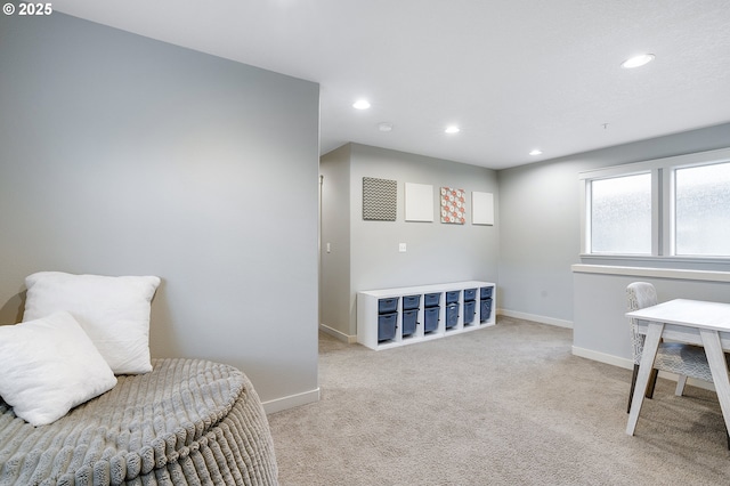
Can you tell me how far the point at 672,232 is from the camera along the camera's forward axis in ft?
12.8

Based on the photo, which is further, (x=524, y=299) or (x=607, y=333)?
(x=524, y=299)

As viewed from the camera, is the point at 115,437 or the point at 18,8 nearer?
the point at 115,437

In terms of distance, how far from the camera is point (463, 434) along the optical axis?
2160mm

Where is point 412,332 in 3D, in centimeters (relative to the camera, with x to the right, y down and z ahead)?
(62, 116, 427)

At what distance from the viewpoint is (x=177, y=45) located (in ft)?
6.98

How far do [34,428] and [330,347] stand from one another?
3.03 m

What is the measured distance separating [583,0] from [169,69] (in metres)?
2.43

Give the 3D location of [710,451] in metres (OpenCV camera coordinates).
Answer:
(2.07, 1.25, 1.97)

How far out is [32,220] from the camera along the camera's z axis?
1.76m

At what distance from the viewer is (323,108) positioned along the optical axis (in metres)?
3.18

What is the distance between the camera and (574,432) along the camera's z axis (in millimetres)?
2174

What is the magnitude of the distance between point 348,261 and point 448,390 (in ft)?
6.51

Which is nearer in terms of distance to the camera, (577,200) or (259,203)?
(259,203)

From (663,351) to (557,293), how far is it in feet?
9.18

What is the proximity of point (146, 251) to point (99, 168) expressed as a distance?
54 cm

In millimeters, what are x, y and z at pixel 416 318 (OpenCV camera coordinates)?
(676, 988, 4273)

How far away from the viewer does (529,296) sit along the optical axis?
532 centimetres

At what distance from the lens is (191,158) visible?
7.13 ft

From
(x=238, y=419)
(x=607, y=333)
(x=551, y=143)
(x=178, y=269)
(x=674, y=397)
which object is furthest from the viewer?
(x=551, y=143)

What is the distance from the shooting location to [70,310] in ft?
5.32

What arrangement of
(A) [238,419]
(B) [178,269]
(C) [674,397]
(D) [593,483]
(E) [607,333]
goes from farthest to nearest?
(E) [607,333], (C) [674,397], (B) [178,269], (D) [593,483], (A) [238,419]

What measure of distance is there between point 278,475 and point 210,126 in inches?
85.9
